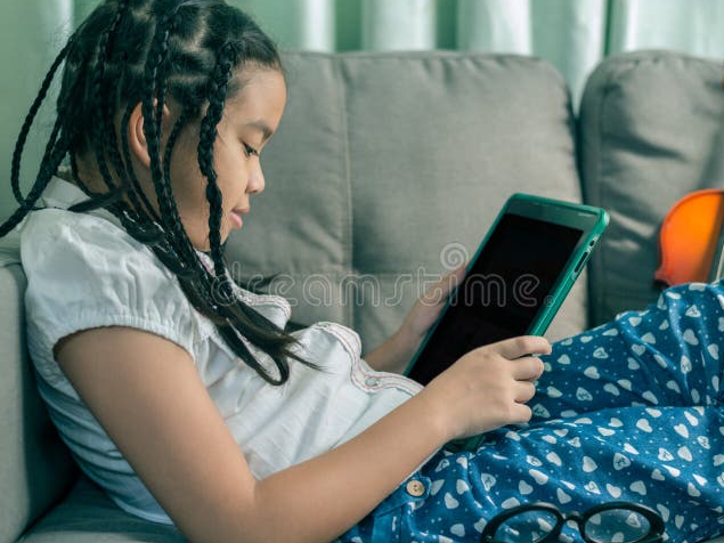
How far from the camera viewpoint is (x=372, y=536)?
0.71 m

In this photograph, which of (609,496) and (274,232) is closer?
(609,496)

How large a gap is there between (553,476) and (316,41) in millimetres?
891

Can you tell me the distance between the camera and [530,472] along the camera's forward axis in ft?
2.40

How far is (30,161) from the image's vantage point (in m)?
1.34

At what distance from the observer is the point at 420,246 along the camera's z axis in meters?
1.15

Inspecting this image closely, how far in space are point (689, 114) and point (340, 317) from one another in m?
0.60

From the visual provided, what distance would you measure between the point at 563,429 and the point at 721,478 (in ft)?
0.46

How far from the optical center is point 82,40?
793 mm

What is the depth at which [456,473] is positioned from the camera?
744mm

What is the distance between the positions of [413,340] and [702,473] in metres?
0.37

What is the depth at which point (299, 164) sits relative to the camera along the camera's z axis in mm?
1154

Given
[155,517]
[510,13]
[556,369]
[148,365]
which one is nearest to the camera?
[148,365]

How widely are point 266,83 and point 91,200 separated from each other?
0.65 feet

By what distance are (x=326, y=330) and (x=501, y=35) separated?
73 cm

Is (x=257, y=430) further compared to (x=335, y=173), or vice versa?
(x=335, y=173)

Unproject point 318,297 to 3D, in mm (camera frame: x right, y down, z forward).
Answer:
(-58, 34, 1134)

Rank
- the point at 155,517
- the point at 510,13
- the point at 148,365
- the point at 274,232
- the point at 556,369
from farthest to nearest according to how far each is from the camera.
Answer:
1. the point at 510,13
2. the point at 274,232
3. the point at 556,369
4. the point at 155,517
5. the point at 148,365

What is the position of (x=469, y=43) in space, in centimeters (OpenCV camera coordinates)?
(18, -38, 142)

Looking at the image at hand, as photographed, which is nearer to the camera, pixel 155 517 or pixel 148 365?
pixel 148 365

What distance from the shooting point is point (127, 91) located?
2.47 ft

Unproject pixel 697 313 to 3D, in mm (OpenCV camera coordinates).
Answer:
(321, 40, 806)

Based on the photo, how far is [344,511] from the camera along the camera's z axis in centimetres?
66
